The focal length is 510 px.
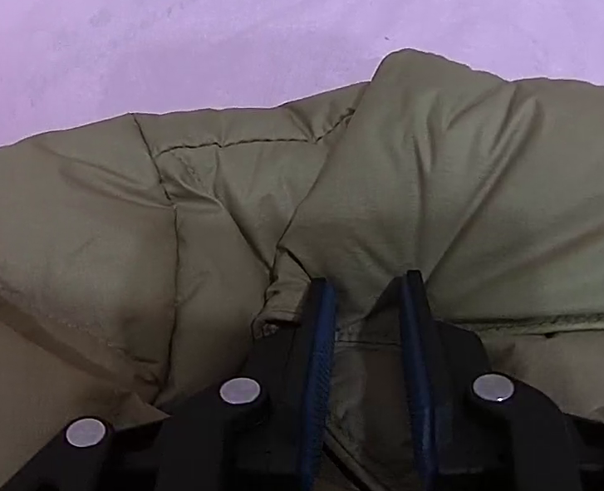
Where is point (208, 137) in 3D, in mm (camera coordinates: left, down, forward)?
(25, -27, 129)

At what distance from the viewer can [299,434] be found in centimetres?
7.2

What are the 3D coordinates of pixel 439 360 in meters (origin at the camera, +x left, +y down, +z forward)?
(-0.023, 0.020, 0.083)

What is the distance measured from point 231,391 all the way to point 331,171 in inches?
2.20

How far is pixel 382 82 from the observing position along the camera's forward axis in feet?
0.403

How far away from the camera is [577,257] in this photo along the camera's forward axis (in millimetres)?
94

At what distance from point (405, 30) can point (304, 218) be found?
0.087 meters

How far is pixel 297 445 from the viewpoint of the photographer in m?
0.070

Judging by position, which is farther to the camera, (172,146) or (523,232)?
(172,146)

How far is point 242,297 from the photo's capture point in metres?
0.108

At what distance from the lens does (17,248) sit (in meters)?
0.106

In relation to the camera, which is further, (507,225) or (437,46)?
(437,46)

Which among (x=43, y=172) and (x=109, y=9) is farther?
(x=109, y=9)

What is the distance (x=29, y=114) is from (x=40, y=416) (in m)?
0.130

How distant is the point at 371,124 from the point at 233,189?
36 millimetres

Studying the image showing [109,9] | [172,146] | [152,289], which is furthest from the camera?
[109,9]

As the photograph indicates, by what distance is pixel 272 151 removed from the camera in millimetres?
127

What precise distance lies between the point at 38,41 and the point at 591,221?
0.708 ft

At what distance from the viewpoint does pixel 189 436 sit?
0.224 ft

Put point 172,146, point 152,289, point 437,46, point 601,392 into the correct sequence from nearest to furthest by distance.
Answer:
point 601,392, point 152,289, point 172,146, point 437,46

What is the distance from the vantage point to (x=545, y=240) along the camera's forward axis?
9.6 cm

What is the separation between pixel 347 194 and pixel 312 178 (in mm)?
15

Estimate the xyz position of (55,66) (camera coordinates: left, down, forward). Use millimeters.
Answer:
(103, -68, 183)
